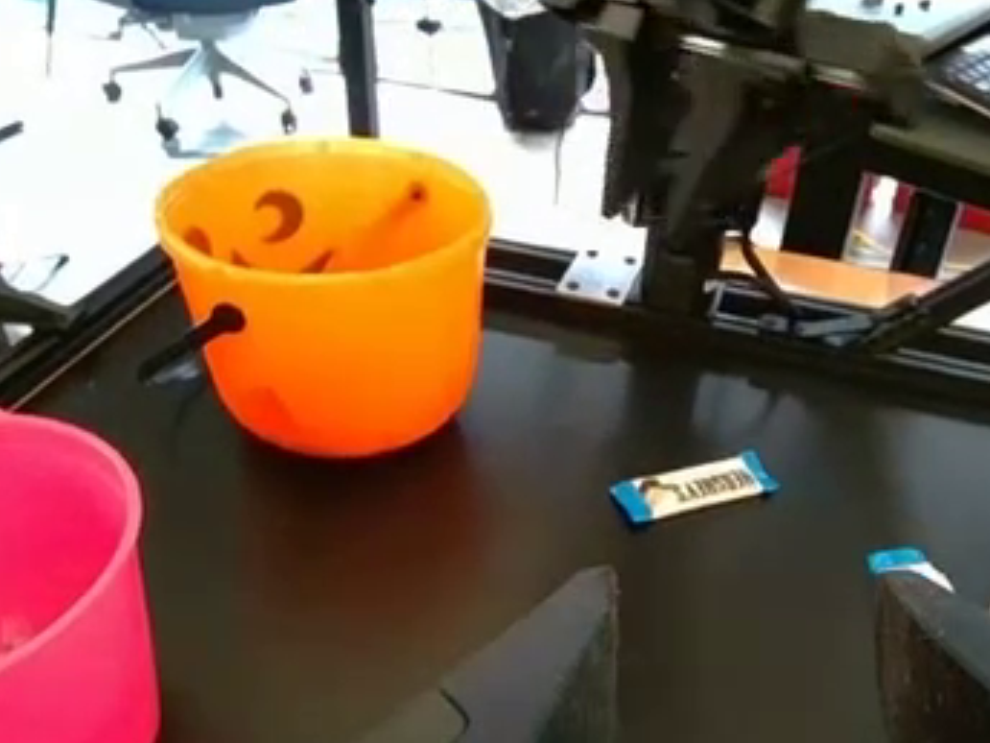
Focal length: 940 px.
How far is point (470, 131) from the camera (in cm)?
312.0
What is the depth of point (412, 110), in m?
3.21
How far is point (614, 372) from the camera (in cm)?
63.2
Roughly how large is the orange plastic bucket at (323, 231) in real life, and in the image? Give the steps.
Real span ~ 14.5 cm
Edge pixels: (185, 298), (479, 298)
Apparent span = 479 - 185 = 294 px
